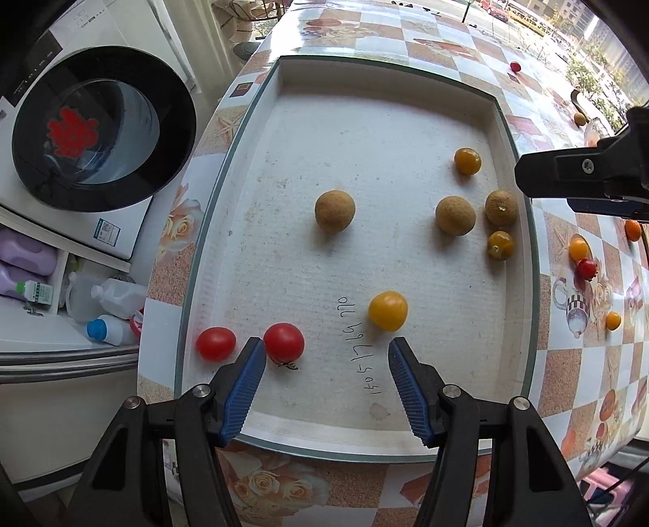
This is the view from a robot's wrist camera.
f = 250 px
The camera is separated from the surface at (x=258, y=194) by 17 cm.
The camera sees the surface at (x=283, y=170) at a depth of 17 cm.
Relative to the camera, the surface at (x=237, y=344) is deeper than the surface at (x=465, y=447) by 10 cm.
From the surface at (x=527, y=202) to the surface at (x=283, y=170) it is 18 cm.
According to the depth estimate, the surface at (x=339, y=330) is 15 cm from the camera.
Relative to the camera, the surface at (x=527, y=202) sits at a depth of 13 cm.
